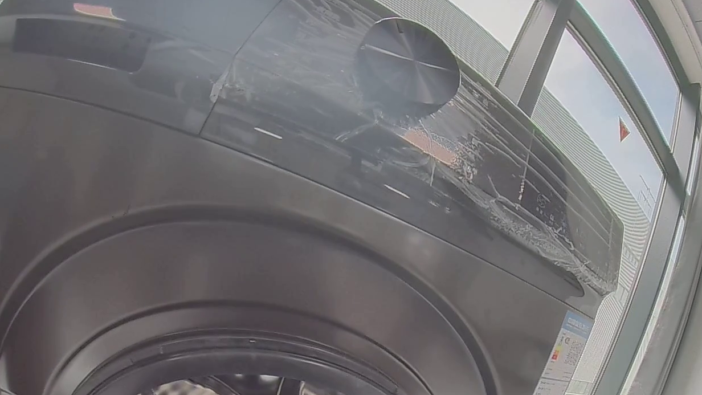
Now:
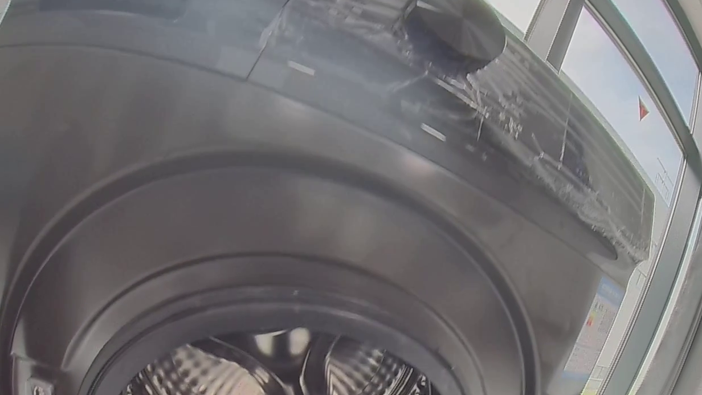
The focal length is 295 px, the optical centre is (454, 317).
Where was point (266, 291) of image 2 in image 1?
[224, 339]
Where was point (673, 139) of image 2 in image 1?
[653, 159]
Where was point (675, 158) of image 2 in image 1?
[655, 176]
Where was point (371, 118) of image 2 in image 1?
[320, 171]
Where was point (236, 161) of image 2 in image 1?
[192, 216]
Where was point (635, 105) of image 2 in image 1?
[616, 126]
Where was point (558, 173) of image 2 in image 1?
[516, 214]
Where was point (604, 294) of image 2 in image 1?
[570, 328]
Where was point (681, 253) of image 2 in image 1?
[661, 271]
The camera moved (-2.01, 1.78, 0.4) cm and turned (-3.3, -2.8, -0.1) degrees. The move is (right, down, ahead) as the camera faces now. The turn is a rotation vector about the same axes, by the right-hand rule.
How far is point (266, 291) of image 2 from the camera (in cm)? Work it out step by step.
Match in image 1: (224, 339)
Lens distortion: too large to triangulate
Estimated depth ~ 13.9 cm
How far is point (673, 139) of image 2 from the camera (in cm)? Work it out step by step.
Match in image 1: (653, 159)
Lens distortion: too large to triangulate
Estimated depth ~ 140.7 cm
